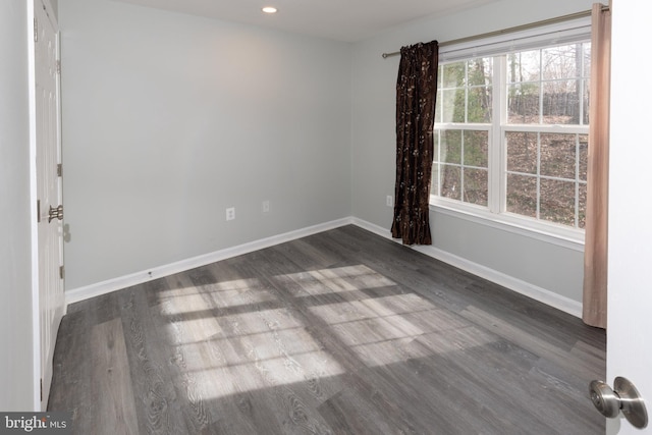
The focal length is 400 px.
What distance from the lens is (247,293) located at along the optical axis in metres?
3.32

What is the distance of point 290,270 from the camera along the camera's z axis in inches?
151

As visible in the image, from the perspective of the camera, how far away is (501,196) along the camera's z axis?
3486 mm

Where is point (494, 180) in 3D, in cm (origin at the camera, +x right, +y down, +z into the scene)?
(147, -32, 350)

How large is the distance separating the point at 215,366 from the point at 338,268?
1761 millimetres

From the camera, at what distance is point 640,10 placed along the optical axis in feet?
2.11

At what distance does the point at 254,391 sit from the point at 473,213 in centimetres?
253

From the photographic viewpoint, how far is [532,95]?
10.4 feet

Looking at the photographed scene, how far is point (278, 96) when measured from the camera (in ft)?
14.4

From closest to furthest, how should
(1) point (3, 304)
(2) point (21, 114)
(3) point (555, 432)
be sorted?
(1) point (3, 304), (2) point (21, 114), (3) point (555, 432)

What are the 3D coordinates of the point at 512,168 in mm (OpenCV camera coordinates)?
(1577, -413, 3383)

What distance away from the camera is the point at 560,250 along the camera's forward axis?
2.97m

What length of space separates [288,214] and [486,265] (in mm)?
2234

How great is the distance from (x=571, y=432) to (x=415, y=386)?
715 millimetres

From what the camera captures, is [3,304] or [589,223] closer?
[3,304]

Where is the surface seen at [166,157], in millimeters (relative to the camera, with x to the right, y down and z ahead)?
(-1448, -546, 3641)

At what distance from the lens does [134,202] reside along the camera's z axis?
11.5 ft

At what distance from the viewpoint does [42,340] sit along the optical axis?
5.89 ft

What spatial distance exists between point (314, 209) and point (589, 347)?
3.19 meters

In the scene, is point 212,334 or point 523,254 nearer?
point 212,334

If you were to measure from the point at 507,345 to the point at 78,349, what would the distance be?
267 cm

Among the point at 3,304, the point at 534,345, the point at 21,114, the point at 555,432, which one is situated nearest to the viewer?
the point at 3,304

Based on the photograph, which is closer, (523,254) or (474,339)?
(474,339)
